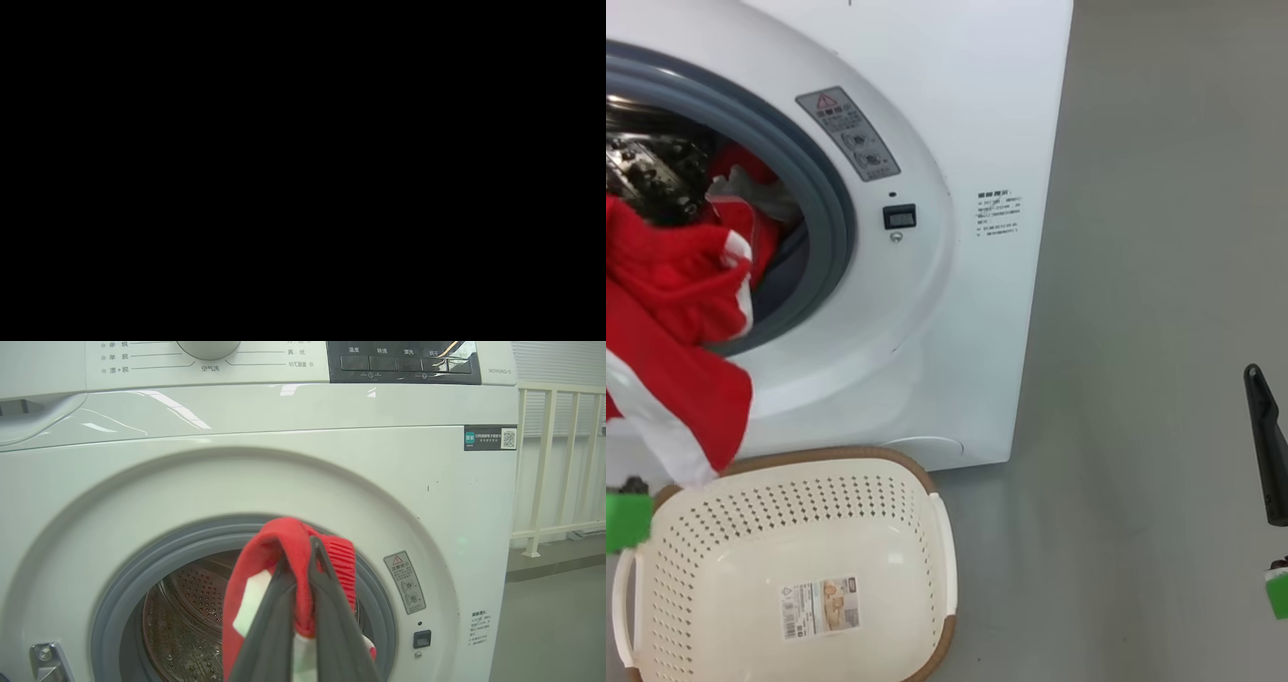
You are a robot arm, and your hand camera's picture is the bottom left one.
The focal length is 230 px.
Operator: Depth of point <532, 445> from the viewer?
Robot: 129.6 centimetres or so.
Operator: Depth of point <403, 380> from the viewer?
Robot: 20.1 centimetres or so.
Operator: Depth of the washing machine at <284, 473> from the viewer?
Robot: 21.1 centimetres or so.
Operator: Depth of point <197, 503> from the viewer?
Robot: 20.7 centimetres or so.
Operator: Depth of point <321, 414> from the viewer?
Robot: 19.5 centimetres or so.
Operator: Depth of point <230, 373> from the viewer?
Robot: 17.8 centimetres or so.
